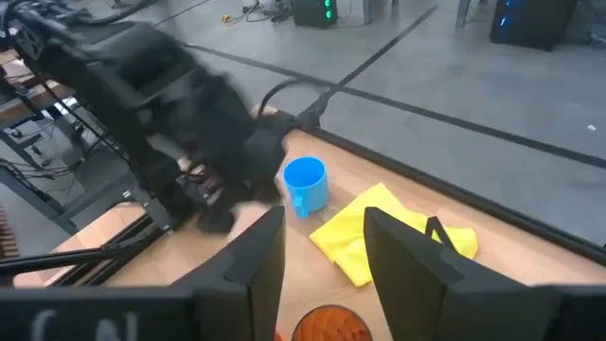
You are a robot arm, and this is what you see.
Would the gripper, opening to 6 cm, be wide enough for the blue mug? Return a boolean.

False

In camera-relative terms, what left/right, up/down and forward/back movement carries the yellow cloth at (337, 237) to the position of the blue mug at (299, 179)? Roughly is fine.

7 cm to the left, 11 cm up and 9 cm forward.

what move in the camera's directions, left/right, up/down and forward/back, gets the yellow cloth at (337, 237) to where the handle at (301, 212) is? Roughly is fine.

7 cm to the left, 4 cm up and 4 cm forward.

